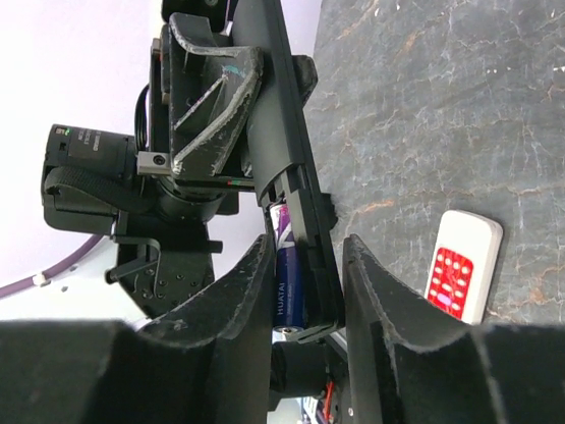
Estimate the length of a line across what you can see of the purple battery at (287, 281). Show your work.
True size: about 4.4 cm
Edges: (284, 205), (289, 331)
Apparent size = sqrt((289 - 284)^2 + (331 - 205)^2) = 126 px
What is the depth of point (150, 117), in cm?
24.2
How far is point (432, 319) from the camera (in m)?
0.08
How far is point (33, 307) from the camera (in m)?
0.33
